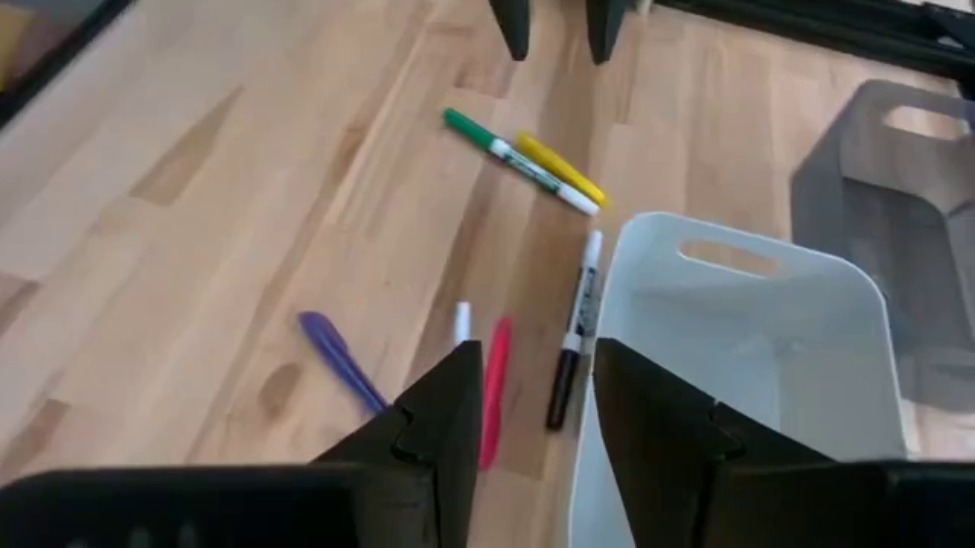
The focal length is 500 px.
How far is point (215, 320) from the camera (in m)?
0.285
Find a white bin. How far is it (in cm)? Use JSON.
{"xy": [777, 340], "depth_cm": 30.8}
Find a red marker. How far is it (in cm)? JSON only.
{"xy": [495, 372], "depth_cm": 28.0}
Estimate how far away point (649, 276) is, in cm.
30.3
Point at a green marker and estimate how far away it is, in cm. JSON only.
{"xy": [485, 139], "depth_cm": 35.9}
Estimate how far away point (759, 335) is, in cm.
31.2
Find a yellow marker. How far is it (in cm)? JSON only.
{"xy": [529, 146], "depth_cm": 36.0}
